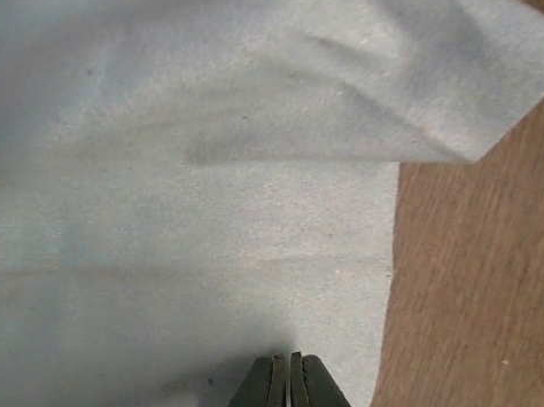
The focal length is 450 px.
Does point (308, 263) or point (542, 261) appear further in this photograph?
point (542, 261)

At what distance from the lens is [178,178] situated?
0.087m

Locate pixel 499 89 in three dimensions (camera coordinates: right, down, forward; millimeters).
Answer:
(38, -19, 73)

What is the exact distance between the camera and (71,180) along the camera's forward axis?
0.081m

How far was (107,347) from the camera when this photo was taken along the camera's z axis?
86mm

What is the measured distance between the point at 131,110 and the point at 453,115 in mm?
54

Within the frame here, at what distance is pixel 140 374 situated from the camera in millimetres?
88

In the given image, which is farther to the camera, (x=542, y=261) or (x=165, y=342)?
(x=542, y=261)

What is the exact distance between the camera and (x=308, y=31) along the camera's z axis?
0.236 ft

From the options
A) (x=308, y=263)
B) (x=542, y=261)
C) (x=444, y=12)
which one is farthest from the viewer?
(x=542, y=261)

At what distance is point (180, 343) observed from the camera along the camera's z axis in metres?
0.090

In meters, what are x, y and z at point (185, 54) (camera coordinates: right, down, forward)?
(-0.013, -0.023, 0.070)

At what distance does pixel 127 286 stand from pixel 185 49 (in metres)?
0.045

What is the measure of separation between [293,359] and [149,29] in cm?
6.5

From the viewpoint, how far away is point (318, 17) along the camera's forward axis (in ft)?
0.236

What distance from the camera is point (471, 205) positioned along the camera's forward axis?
0.110 m

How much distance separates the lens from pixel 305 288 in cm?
9.8

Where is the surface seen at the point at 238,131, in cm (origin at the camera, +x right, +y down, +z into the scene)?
(-0.6, -1.3, 8.2)

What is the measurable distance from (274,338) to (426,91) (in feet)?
0.192

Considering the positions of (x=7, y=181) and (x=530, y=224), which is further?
(x=530, y=224)

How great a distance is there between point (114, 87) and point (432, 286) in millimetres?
83

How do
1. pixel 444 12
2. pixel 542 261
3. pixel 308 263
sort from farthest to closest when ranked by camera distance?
pixel 542 261 > pixel 308 263 > pixel 444 12
